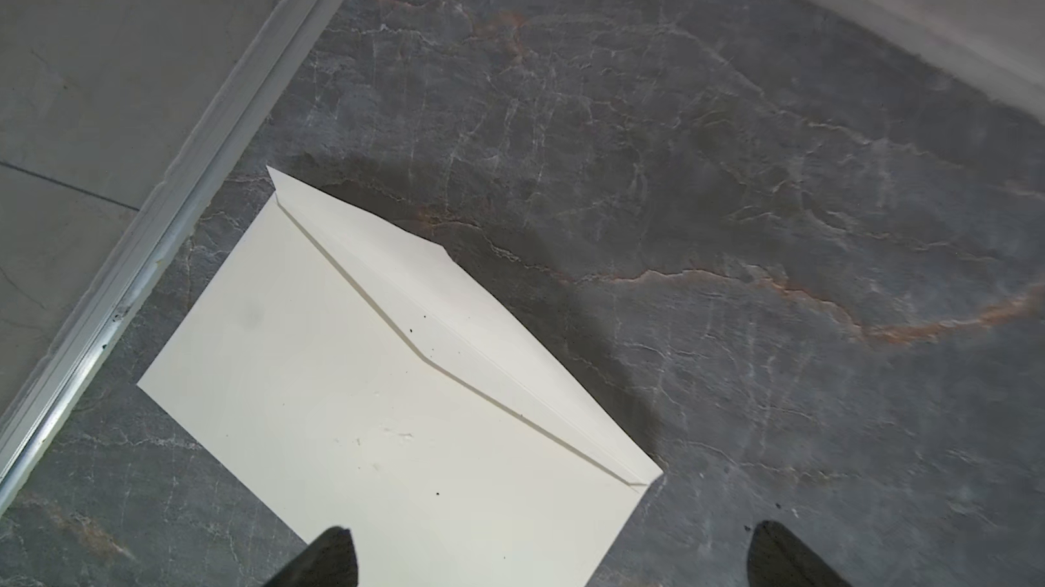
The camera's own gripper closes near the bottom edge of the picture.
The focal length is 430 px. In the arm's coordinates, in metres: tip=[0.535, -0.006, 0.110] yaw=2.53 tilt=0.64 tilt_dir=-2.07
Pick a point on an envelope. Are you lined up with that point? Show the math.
Envelope: at (353, 375)
Spot straight below the gripper: (565, 473)
Error right in the picture: about -0.097 m
Error up in the picture: about 0.039 m
Picture right, in the arm's axes = (cos(yaw), sin(yaw)) = (cos(2.53), sin(2.53)) = (-0.819, 0.574)
Picture up, in the arm's axes = (-sin(yaw), cos(yaw)) = (-0.574, -0.819)
Move = error right * picture right + error up * picture up = -0.097 * (-0.819, 0.574) + 0.039 * (-0.574, -0.819) = (0.057, -0.088) m
New position = tip + move = (0.535, -0.006) + (0.057, -0.088) = (0.592, -0.094) m
Distance to move = sqrt(0.057^2 + (-0.088)^2) = 0.105 m
Lined up (within 0.02 m)? 0.105 >= 0.02, so no
